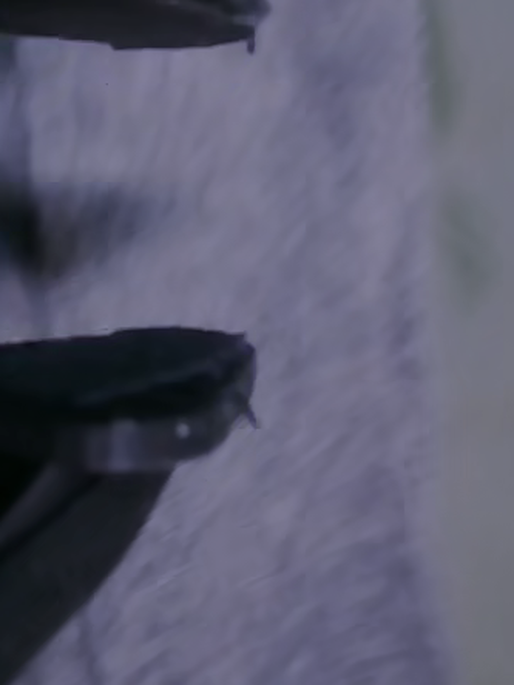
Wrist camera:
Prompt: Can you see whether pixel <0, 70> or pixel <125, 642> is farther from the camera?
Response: Of the two, pixel <0, 70> and pixel <125, 642>, the farther is pixel <125, 642>.

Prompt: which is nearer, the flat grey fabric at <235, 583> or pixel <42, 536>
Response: Weighing the flat grey fabric at <235, 583> against pixel <42, 536> for camera distance, the nearer is pixel <42, 536>.

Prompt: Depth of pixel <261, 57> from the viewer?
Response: Pixel <261, 57> lies at roughly 7.1 inches from the camera.

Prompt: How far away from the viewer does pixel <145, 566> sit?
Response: Judging by eye, pixel <145, 566> is 7.9 inches from the camera.

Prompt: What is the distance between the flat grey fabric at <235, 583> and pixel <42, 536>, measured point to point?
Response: The 3D distance between the flat grey fabric at <235, 583> and pixel <42, 536> comes to 5.8 inches.

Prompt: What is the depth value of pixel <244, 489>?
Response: The range from the camera to pixel <244, 489> is 8.2 inches.

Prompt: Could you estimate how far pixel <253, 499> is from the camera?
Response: The depth at pixel <253, 499> is 8.3 inches.

